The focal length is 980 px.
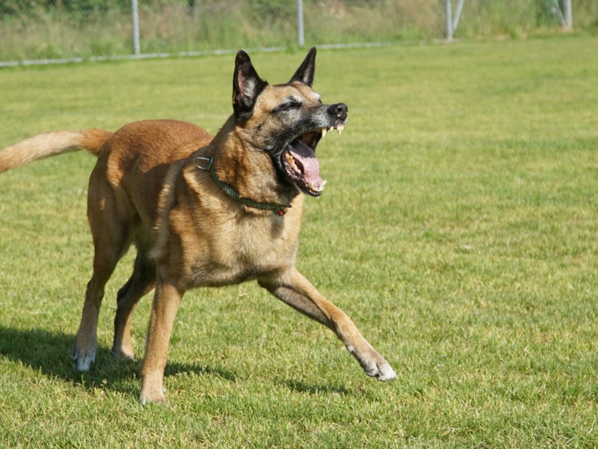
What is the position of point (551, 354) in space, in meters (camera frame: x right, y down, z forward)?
(1.27, 0.65, 4.95)

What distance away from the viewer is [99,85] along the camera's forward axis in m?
20.8

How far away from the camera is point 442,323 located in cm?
552

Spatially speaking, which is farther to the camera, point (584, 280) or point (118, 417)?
point (584, 280)

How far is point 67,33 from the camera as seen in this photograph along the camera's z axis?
2741 centimetres

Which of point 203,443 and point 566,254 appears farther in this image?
point 566,254

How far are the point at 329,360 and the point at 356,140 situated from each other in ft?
25.9

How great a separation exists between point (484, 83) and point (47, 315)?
13.9 meters

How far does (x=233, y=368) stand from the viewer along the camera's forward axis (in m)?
4.97

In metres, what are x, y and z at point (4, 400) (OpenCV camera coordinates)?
(-1.36, 0.82, 4.52)

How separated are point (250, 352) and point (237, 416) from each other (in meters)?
0.89

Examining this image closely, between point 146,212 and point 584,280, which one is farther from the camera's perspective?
point 584,280

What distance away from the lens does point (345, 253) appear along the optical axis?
7.20m

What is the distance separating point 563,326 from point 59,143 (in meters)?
3.07

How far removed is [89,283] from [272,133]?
1566 mm

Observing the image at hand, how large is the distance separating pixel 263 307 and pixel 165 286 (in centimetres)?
153

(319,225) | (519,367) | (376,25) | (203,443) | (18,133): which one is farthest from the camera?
(376,25)

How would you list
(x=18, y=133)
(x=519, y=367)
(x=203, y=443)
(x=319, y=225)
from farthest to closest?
(x=18, y=133), (x=319, y=225), (x=519, y=367), (x=203, y=443)

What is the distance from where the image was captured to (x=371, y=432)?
4039 millimetres

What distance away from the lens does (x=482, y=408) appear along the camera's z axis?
166 inches

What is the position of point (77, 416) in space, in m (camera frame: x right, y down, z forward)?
(-0.98, 0.85, 4.32)

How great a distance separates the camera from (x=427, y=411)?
13.8ft

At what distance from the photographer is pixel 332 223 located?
8.19 metres
